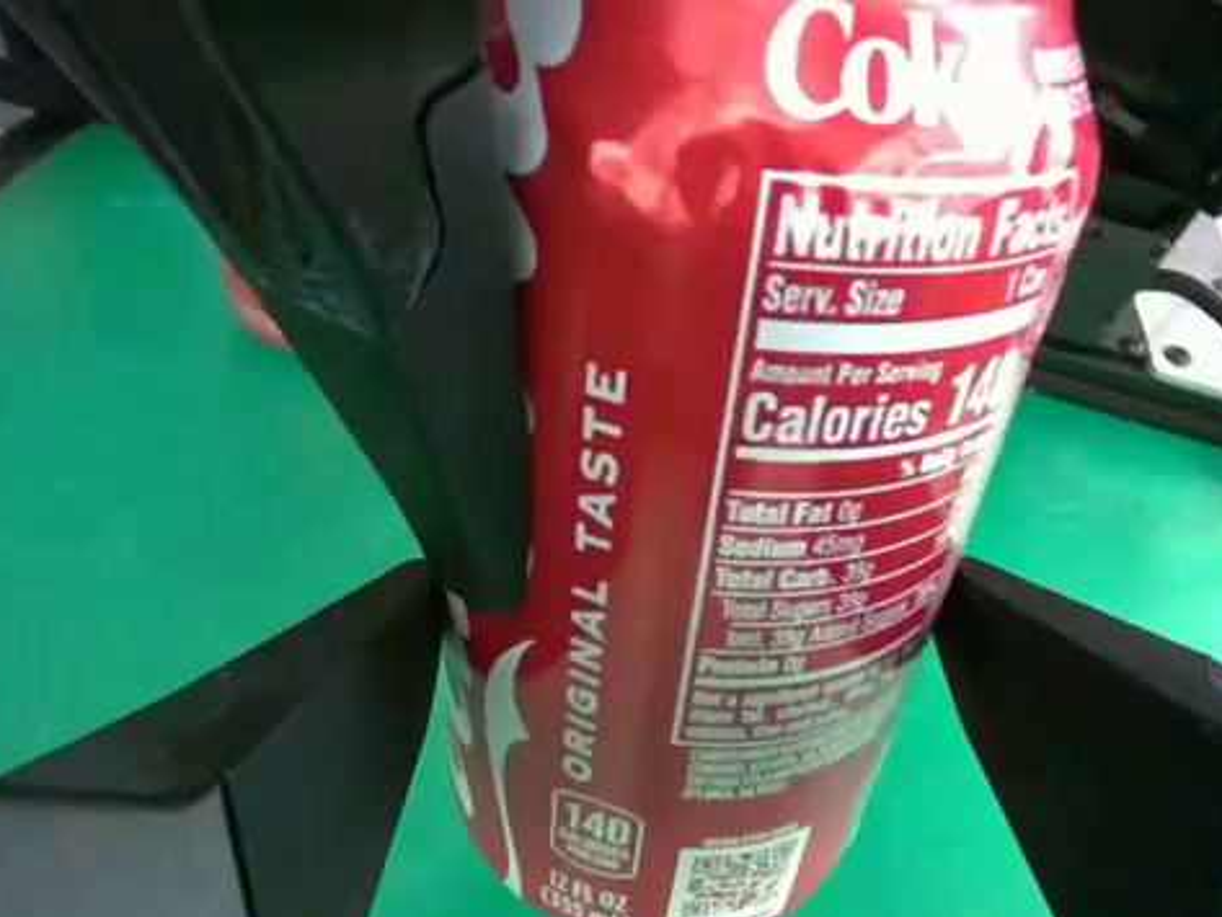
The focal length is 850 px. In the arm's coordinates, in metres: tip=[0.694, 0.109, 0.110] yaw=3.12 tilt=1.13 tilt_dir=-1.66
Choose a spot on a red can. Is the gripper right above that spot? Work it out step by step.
Red can: at (802, 166)
Spot straight below the gripper: (710, 601)
Error right in the image ≈ -0.008 m, after correcting for the viewing angle (in raw pixels, the point is right of the landing spot)
Error up in the image ≈ -0.009 m, after correcting for the viewing angle (in raw pixels, the point is above the landing spot)
Image right, in the arm's axes = (cos(yaw), sin(yaw)) = (cos(3.12), sin(3.12)) = (-1.000, 0.022)
Image up, in the arm's axes = (-sin(yaw), cos(yaw)) = (-0.022, -1.000)
Move = error right × image right + error up × image up = -0.008 × (-1.000, 0.022) + (-0.009) × (-0.022, -1.000) = (0.008, 0.009) m
Goal = tip + move = (0.694, 0.109) + (0.008, 0.009) = (0.702, 0.118) m
Distance to move = √(0.008² + 0.009²) = 0.012 m
Lined up (within 0.02 m)? 0.012 < 0.02, so yes
